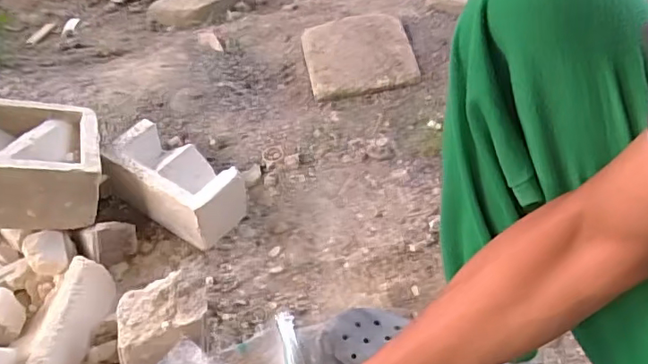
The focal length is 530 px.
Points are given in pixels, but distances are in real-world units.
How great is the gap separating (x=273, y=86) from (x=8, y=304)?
1.894ft

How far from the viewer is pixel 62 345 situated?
0.629 m

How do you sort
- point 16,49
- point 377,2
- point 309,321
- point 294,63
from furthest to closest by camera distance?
point 16,49 → point 377,2 → point 294,63 → point 309,321

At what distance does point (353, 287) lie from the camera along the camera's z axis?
0.747 meters

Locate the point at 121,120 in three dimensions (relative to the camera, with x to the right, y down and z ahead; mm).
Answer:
(-359, -110, 945)

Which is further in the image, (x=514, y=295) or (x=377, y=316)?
(x=377, y=316)

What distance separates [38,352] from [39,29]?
1.164 meters

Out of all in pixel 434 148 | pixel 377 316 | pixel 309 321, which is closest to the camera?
pixel 377 316

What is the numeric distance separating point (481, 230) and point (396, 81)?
1.808 ft

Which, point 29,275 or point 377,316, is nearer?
point 377,316

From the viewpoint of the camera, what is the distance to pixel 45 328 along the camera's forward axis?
0.623 meters

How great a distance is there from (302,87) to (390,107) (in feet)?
0.561

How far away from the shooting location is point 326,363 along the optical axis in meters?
0.613

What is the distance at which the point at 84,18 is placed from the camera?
1.533 metres

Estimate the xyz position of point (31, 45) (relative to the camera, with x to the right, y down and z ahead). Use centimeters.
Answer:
(-77.2, -36.2, 140.9)

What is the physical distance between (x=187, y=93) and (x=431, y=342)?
0.746 meters

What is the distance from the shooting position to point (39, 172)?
0.687 m

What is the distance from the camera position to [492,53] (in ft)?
1.237

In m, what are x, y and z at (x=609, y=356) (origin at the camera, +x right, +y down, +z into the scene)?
(0.254, 0.156, 0.475)

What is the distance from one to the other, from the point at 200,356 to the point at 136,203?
1.016ft

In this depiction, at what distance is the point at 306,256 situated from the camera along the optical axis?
78.7cm

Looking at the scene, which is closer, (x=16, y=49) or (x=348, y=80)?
(x=348, y=80)

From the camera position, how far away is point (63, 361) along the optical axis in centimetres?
63.0
